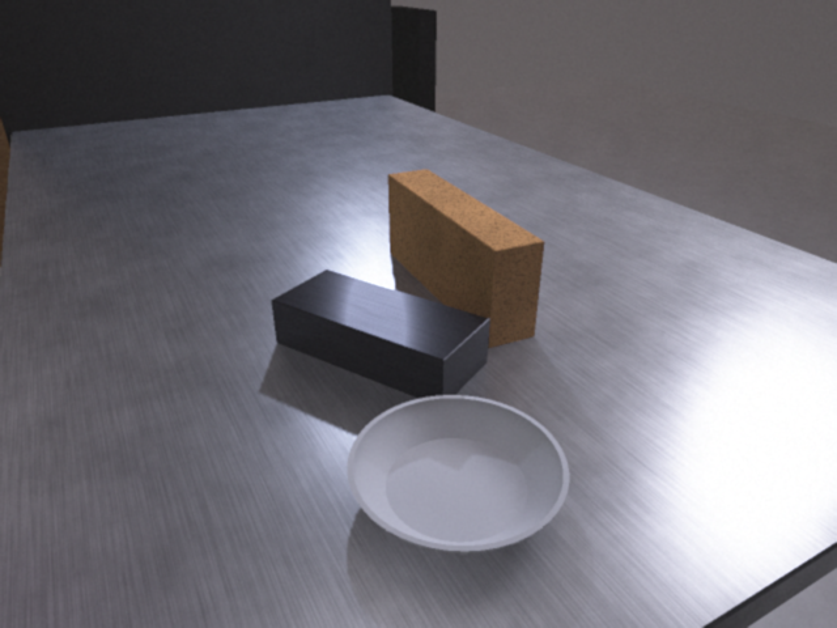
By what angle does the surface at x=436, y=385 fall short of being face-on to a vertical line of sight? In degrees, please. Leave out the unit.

90

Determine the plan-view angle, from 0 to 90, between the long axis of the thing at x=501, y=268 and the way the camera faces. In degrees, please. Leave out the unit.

25

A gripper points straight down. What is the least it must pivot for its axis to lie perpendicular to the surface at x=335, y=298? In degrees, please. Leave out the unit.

0

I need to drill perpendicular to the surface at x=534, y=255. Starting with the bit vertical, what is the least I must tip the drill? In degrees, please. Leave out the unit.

90

